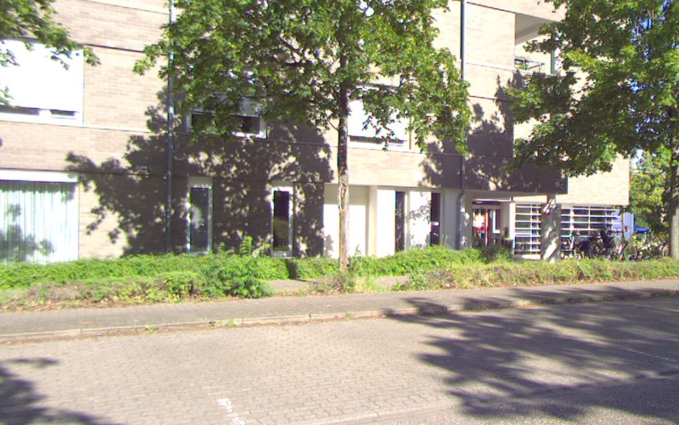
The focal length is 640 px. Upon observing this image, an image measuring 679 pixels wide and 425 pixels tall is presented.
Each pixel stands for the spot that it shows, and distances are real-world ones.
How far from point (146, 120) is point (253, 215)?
11.3ft

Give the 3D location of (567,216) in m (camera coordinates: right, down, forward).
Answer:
(11.03, 0.16, 29.92)

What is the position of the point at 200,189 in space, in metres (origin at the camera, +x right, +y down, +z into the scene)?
(-3.51, -0.58, 17.47)

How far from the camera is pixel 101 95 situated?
16.3 meters

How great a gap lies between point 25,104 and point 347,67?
8393 mm

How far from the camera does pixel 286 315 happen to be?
959cm

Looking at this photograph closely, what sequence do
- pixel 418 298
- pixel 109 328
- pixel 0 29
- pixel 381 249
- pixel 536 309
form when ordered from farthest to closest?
pixel 381 249
pixel 0 29
pixel 418 298
pixel 536 309
pixel 109 328

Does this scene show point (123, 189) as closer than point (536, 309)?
No

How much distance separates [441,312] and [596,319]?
2340 millimetres

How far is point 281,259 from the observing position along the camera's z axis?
15.0 meters

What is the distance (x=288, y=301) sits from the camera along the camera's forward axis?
10291mm

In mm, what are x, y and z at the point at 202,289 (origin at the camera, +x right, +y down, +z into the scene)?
(-2255, 1250, 11285)

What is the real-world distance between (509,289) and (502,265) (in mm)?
2120

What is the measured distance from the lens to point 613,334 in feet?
26.8

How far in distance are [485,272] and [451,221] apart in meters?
6.79

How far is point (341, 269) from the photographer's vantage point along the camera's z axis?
12.4 meters

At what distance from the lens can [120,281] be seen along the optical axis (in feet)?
36.4

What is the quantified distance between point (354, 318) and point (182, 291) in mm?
3334

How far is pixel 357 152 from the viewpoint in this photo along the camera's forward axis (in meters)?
18.8

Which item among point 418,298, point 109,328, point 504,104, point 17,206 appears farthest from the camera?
point 504,104

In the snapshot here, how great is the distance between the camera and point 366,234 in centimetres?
1969

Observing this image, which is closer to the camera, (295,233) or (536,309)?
(536,309)

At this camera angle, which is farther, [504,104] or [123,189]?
[504,104]
